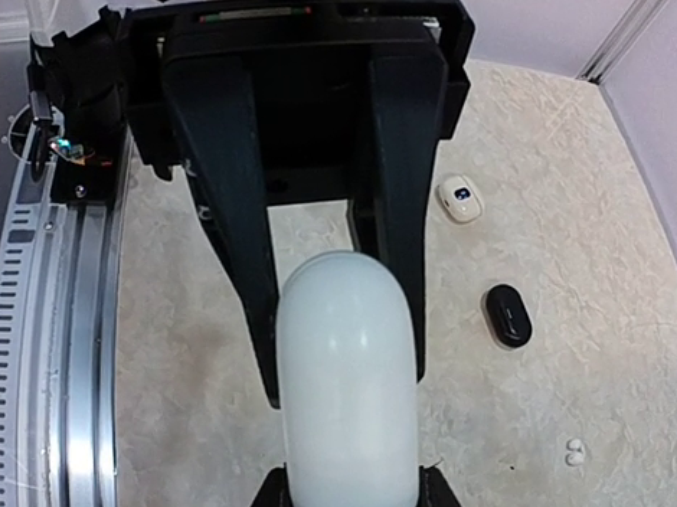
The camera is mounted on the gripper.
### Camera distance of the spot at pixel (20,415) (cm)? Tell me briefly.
34.4 centimeters or so.

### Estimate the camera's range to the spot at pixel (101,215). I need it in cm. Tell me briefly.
Around 44.3 centimeters.

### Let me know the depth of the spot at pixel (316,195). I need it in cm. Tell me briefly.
16.2 centimeters from the camera.

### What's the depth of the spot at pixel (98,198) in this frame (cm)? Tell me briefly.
43.8 centimeters.

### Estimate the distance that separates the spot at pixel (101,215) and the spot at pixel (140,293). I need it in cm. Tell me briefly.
It comes to 9.3 centimeters.

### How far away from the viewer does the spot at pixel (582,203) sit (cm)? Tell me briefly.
The camera is 58.9 centimeters from the spot at pixel (582,203).

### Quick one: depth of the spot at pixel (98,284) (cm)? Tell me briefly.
Looks like 41.3 centimeters.

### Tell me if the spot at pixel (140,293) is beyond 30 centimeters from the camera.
yes

